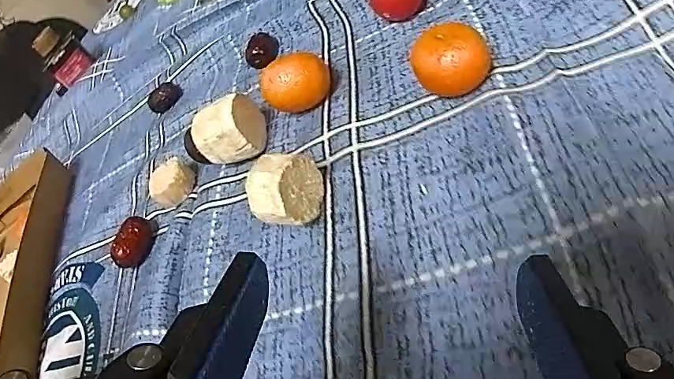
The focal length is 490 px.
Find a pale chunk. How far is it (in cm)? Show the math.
Pixel: (284, 187)
Opposite edges: (245, 188), (323, 188)
Size in pixels = 323 - 245 = 78 px
Physical size ≈ 3.3 cm
Distance = focal length × physical size / size in pixels = 490 × 3.3 / 78 = 20.7 cm
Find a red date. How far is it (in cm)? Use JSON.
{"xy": [132, 240], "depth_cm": 24.2}
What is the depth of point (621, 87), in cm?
17.0
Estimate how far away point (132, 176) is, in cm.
31.6
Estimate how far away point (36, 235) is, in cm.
29.5
